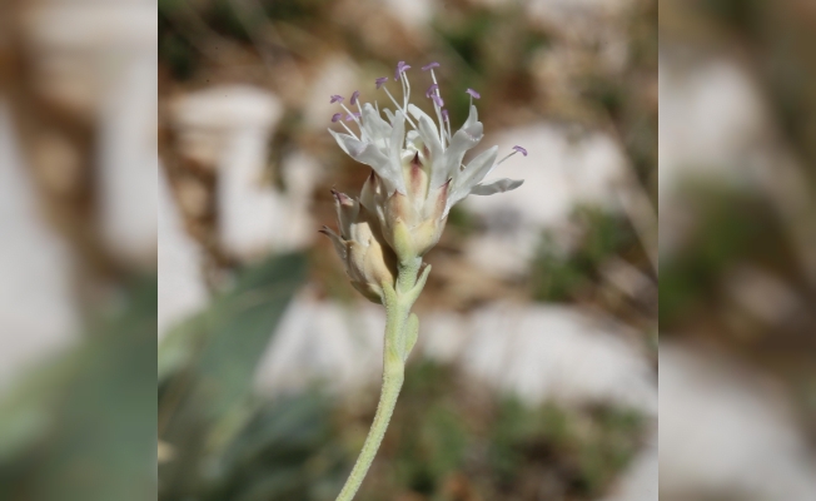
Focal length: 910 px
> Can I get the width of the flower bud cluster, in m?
0.019 meters
